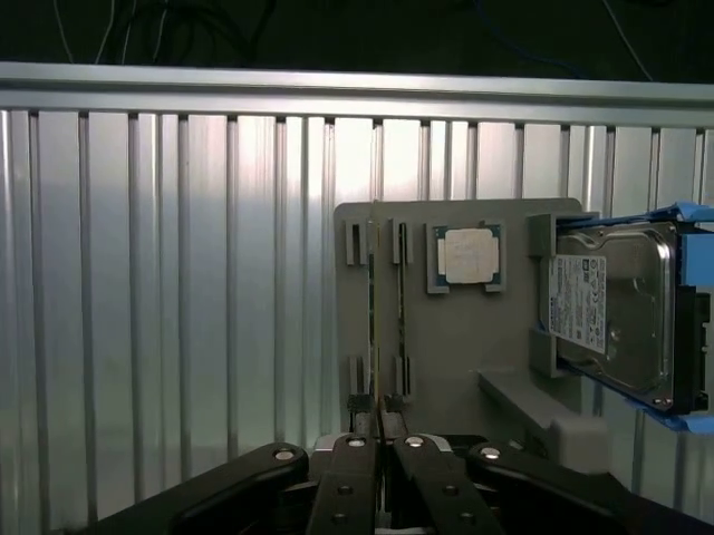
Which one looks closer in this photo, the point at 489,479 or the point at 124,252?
the point at 489,479

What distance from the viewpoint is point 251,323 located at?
14.37 inches

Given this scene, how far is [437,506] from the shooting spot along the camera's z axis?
78 mm

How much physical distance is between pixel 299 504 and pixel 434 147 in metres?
0.319

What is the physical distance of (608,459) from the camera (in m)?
0.232

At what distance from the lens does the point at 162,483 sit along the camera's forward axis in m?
0.368

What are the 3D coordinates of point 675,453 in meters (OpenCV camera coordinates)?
(0.285, 0.161, 0.387)

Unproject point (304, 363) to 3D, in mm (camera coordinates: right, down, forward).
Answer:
(-43, 76, 368)

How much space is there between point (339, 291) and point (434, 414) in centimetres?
12.9

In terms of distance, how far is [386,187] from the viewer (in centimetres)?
36.4

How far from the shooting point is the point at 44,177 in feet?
1.159

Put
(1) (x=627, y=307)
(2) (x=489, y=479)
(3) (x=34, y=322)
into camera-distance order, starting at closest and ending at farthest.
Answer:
(2) (x=489, y=479), (1) (x=627, y=307), (3) (x=34, y=322)

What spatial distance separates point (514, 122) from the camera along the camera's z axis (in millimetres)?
367

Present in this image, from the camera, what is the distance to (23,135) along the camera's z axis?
351 millimetres

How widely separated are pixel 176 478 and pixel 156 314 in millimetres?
141

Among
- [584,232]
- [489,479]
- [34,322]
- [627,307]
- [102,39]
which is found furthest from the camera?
[102,39]

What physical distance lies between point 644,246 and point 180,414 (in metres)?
0.356

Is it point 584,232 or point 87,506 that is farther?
point 87,506

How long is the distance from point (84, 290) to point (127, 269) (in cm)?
4.0

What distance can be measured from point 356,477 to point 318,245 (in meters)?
0.284

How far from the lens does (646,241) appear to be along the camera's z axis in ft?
0.763

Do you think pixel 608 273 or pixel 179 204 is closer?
pixel 608 273

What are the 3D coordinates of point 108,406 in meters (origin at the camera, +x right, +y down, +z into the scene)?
(-0.206, 0.111, 0.363)
